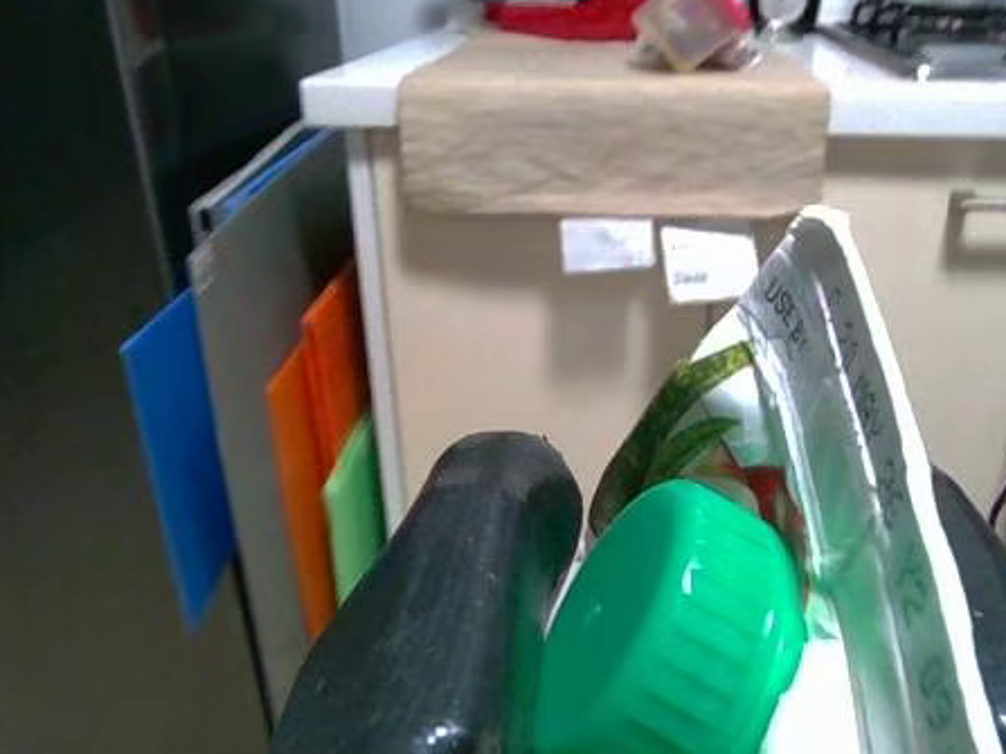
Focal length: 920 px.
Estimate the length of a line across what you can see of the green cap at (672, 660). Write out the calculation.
True size ~ 2.2 cm
Edges: (561, 605), (773, 711)
Size in the image = sqrt((773 - 561)**2 + (711 - 605)**2) = 237 px
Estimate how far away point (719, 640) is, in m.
0.074
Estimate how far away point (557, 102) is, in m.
0.697
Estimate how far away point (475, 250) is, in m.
0.769
